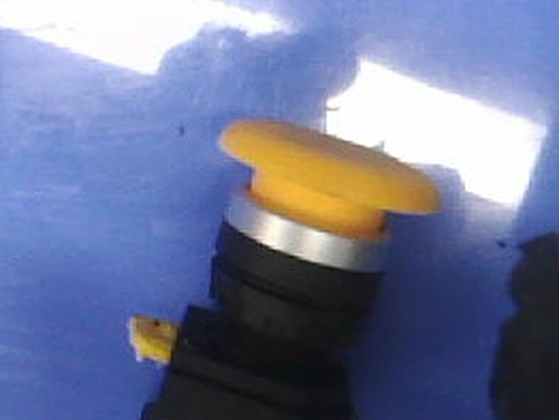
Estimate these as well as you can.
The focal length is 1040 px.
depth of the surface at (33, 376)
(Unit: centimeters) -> About 20.9 cm from the camera.
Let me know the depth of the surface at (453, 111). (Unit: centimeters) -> I'd say 20.3 cm.
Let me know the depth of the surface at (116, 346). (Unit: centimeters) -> About 20.9 cm from the camera.
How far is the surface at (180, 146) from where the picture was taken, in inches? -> I'd say 8.1 in.
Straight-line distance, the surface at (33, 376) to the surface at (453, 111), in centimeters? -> Estimated: 9.7 cm.
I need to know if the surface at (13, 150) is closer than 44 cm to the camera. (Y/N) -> Y
